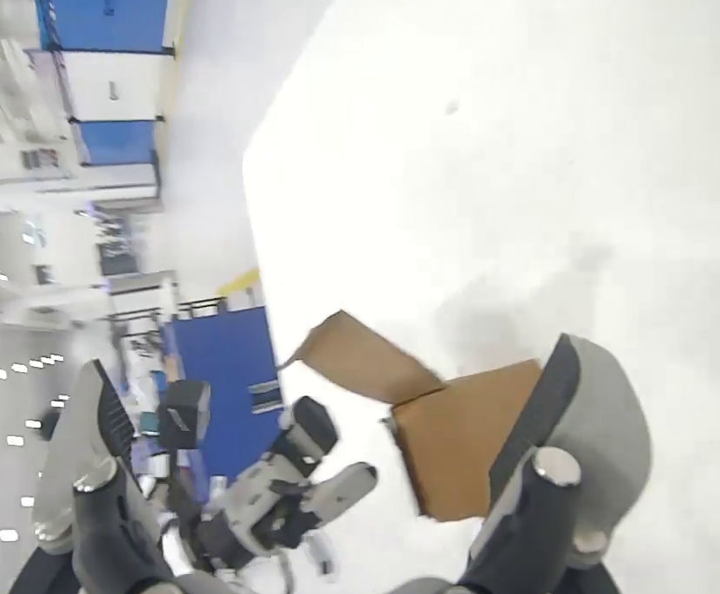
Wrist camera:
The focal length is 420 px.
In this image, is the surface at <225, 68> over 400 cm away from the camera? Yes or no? No
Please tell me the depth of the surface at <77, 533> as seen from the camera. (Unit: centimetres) Approximately 6.3 cm.
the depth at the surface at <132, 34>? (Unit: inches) Depth: 148.7 in.
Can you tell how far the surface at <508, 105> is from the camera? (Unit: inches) The surface at <508, 105> sits about 11.7 in away.
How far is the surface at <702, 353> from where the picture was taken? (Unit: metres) The camera is 0.219 m from the surface at <702, 353>.
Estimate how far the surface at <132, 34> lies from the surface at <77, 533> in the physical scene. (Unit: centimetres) It comes to 492.5 cm.
